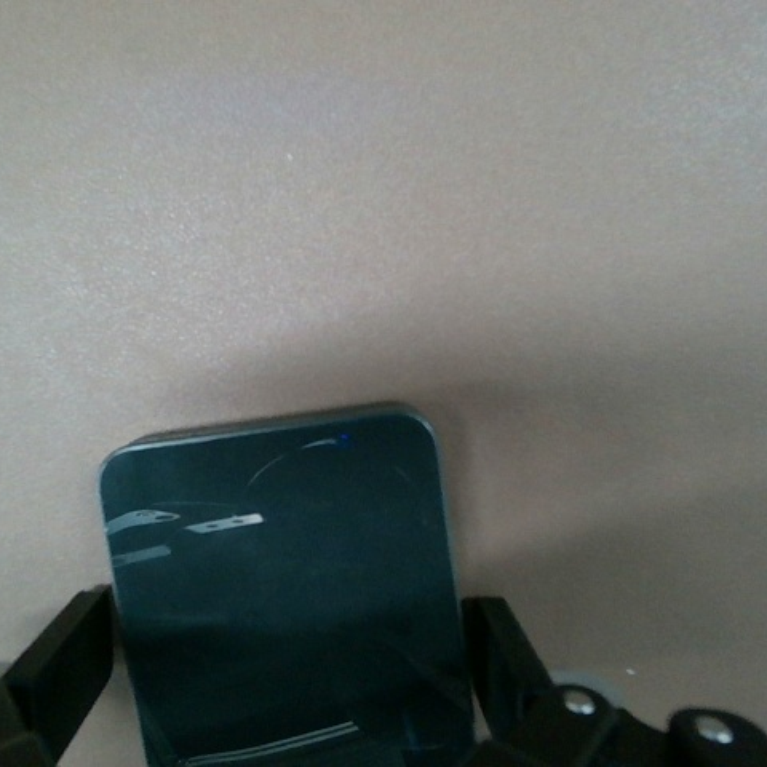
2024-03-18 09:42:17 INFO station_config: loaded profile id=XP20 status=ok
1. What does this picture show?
A dark, glossy phone lies on a plain beige surface between the two black jaws of a gripper.
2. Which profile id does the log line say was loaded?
The log line says profile XP20 was loaded.
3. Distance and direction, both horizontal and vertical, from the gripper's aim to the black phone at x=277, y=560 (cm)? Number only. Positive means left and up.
(+0.2, +2.7)
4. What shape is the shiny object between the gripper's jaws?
A rectangle with rounded corners
